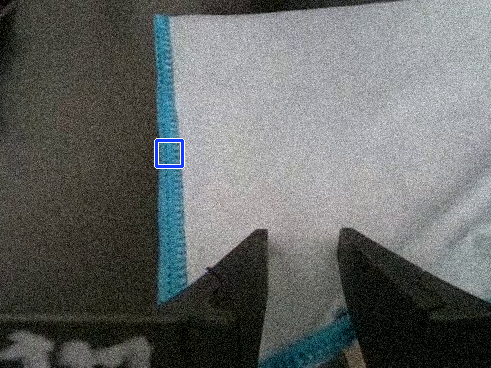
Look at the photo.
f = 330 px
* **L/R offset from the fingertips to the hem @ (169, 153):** Left by 2in.
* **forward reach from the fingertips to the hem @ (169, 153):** 1in.
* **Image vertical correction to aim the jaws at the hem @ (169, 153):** Up.
